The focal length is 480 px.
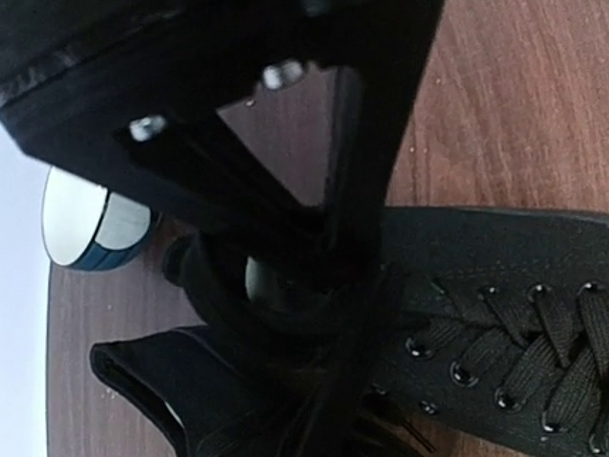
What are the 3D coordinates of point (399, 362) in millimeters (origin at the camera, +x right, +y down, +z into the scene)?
(31, 43, 149)

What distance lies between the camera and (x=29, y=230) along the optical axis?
1.553ft

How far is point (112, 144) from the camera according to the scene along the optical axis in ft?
0.211

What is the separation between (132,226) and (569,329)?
253mm

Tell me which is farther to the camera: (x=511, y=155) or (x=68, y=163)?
(x=511, y=155)

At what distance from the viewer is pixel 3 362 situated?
16.76 inches

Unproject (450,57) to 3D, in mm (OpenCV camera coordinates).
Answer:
(71, -82, 214)

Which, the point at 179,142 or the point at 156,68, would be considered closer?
the point at 156,68

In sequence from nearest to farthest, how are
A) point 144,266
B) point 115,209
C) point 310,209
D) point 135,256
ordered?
point 310,209, point 115,209, point 135,256, point 144,266

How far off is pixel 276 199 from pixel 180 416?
14.5cm

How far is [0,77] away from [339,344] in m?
0.122

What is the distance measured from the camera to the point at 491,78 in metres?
0.199

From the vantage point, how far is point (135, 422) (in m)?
0.320

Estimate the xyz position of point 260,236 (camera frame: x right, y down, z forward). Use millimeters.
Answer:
(-9, 2, 94)

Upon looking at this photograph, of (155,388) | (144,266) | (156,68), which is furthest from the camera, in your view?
(144,266)

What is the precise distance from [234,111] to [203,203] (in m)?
0.235

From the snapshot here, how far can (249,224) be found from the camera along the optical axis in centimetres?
9.1

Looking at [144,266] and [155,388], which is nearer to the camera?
[155,388]

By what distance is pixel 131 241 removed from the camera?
0.971 feet

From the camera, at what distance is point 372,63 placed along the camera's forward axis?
0.061m

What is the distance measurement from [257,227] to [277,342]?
2.92 inches

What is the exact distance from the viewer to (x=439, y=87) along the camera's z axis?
0.216 metres

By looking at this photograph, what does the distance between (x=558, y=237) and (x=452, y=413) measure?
6.6 cm
